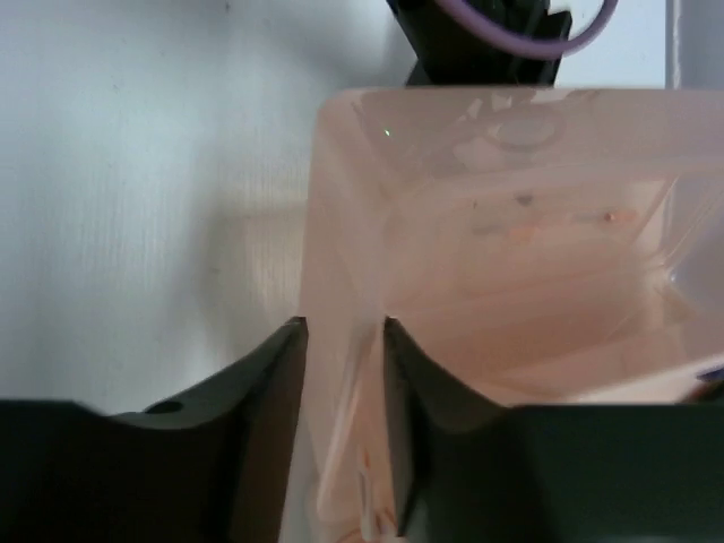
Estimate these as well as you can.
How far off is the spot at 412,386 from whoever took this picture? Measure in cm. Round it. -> 9 centimetres
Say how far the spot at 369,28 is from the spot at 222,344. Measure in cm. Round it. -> 29 centimetres
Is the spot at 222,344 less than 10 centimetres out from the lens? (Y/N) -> N
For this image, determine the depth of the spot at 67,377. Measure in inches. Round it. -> 12 inches
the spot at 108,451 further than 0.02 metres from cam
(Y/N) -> Y
